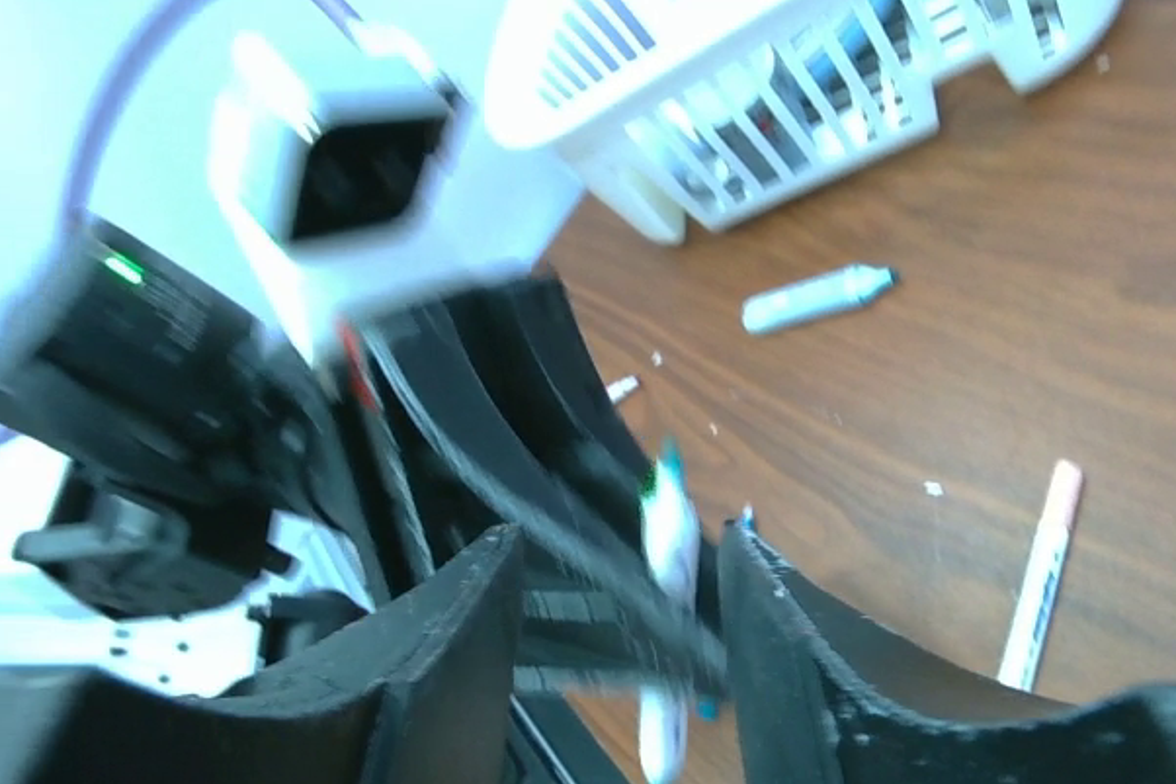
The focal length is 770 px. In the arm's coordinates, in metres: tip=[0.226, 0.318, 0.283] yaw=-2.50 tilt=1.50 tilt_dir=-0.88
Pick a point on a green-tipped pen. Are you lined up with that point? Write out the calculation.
Green-tipped pen: pixel (671, 534)
Where the gripper would land if lowered vertically: (1000, 774)
Gap right in the picture ≈ -0.003 m
Gap up in the picture ≈ 0.014 m
Picture right, in the arm's axes = (cos(yaw), sin(yaw)) = (cos(-2.50), sin(-2.50)) = (-0.801, -0.598)
Picture up, in the arm's axes = (-sin(yaw), cos(yaw)) = (0.598, -0.801)
Move = gap right × picture right + gap up × picture up = -0.003 × (-0.801, -0.598) + 0.014 × (0.598, -0.801) = (0.011, -0.009) m
New position = tip + move = (0.226, 0.318) + (0.011, -0.009) = (0.237, 0.309) m
Length of the move = √(0.011² + (-0.009)²) = 0.014 m
Lined up (within 0.02 m)? 0.014 < 0.02, so yes
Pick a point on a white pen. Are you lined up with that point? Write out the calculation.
White pen: pixel (1040, 573)
Where the gripper would land if lowered vertically: (1000, 774)
Gap right in the picture ≈ 0.041 m
Gap up in the picture ≈ 0.077 m
Picture right, in the arm's axes = (cos(yaw), sin(yaw)) = (cos(-2.50), sin(-2.50)) = (-0.801, -0.598)
Picture up, in the arm's axes = (-sin(yaw), cos(yaw)) = (0.598, -0.801)
Move = gap right × picture right + gap up × picture up = 0.041 × (-0.801, -0.598) + 0.077 × (0.598, -0.801) = (0.013, -0.086) m
New position = tip + move = (0.226, 0.318) + (0.013, -0.086) = (0.239, 0.232) m
Length of the move = √(0.013² + (-0.086)²) = 0.087 m
Lined up (within 0.02 m)? 0.087 ≥ 0.02, so no
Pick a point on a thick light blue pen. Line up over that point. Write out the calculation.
Thick light blue pen: pixel (817, 300)
Where the gripper would land if lowered vertically: (1000, 774)
Gap right in the picture ≈ -0.029 m
Gap up in the picture ≈ 0.276 m
Picture right, in the arm's axes = (cos(yaw), sin(yaw)) = (cos(-2.50), sin(-2.50)) = (-0.801, -0.598)
Picture up, in the arm's axes = (-sin(yaw), cos(yaw)) = (0.598, -0.801)
Move = gap right × picture right + gap up × picture up = -0.029 × (-0.801, -0.598) + 0.276 × (0.598, -0.801) = (0.188, -0.204) m
New position = tip + move = (0.226, 0.318) + (0.188, -0.204) = (0.414, 0.114) m
Length of the move = √(0.188² + (-0.204)²) = 0.277 m
Lined up before moving (within 0.02 m)? 0.277 ≥ 0.02, so no
